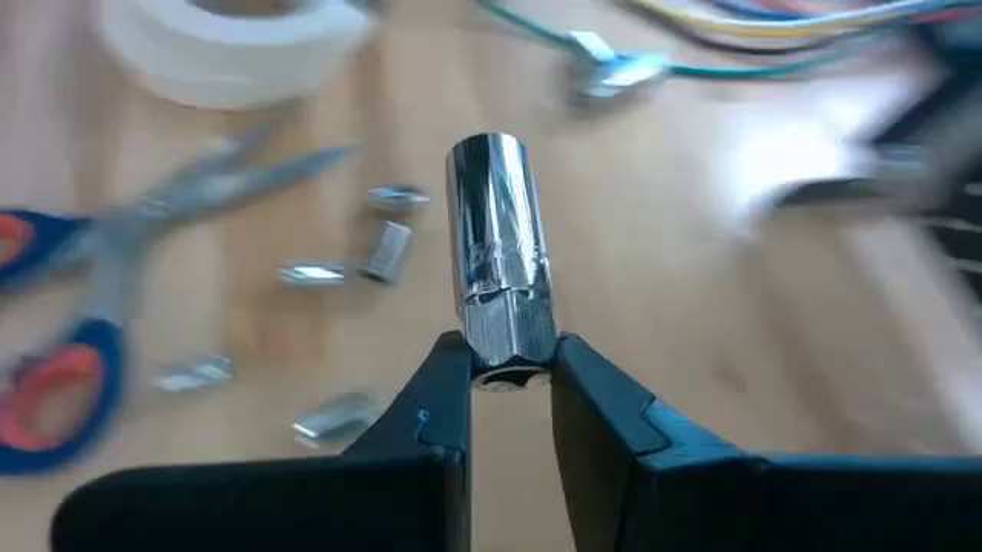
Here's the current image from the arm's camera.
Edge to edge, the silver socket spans 0.8 in.
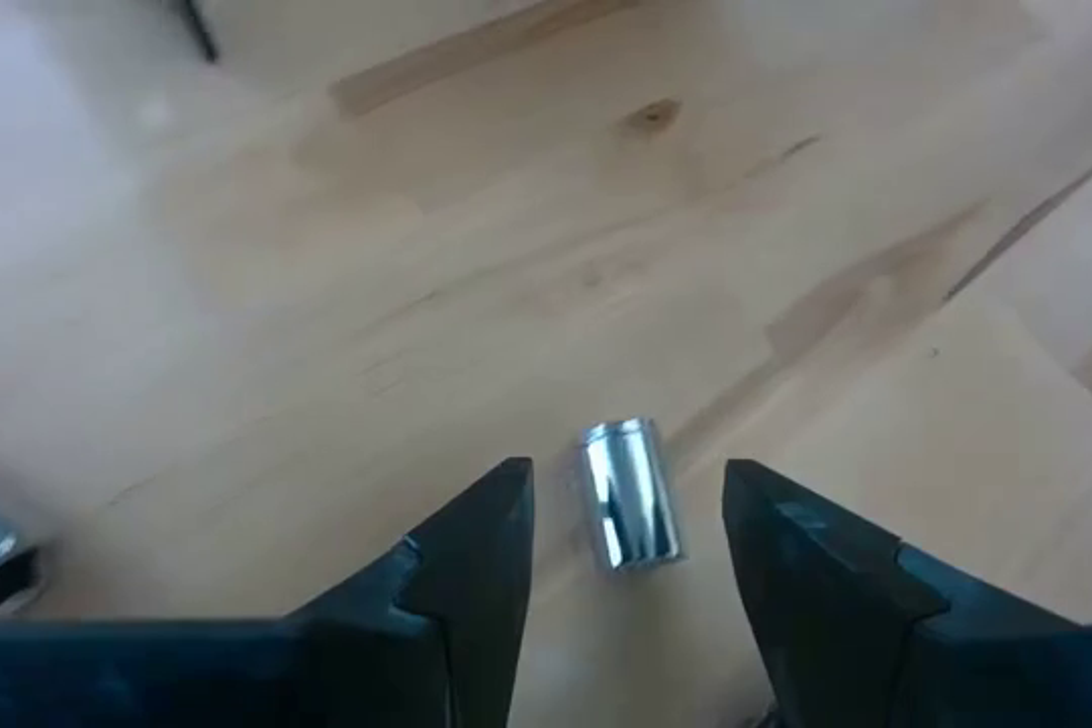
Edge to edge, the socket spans 0.6 in.
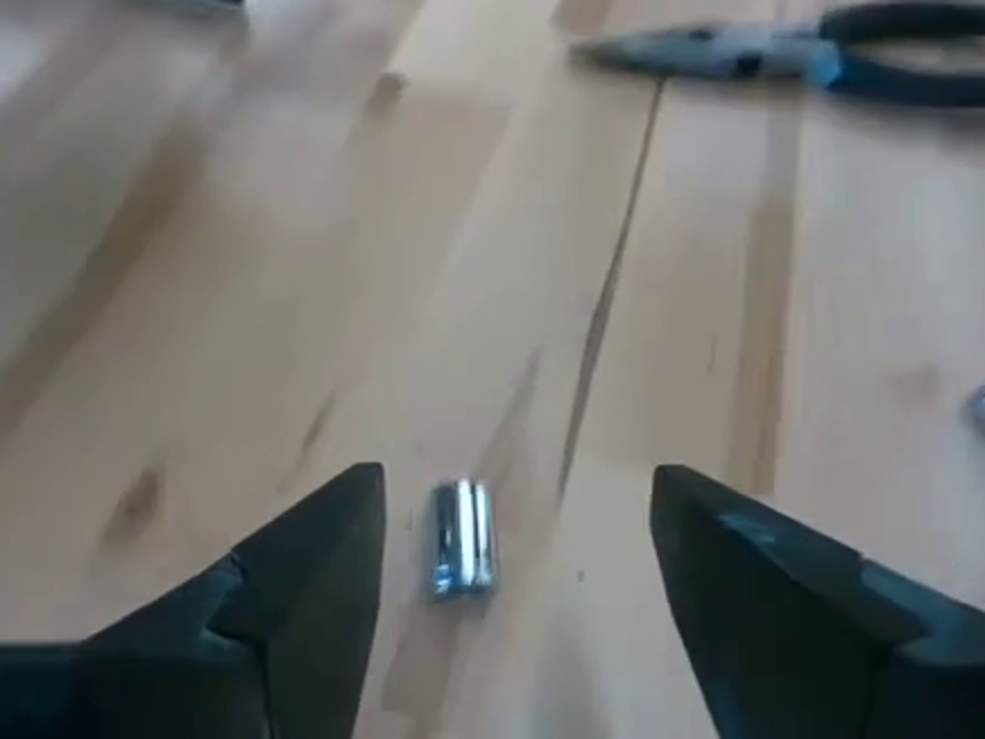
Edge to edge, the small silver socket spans 0.5 in.
